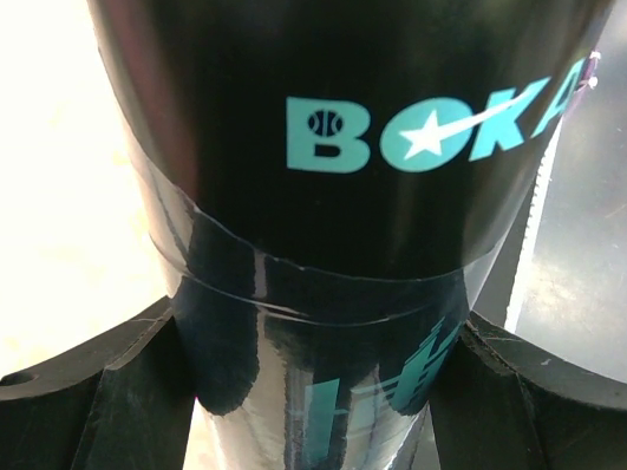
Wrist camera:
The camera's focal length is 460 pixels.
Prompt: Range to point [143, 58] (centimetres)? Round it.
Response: 5

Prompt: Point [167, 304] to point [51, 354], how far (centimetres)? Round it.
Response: 23

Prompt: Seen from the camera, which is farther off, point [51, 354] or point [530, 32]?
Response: point [51, 354]

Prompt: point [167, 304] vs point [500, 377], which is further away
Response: point [167, 304]

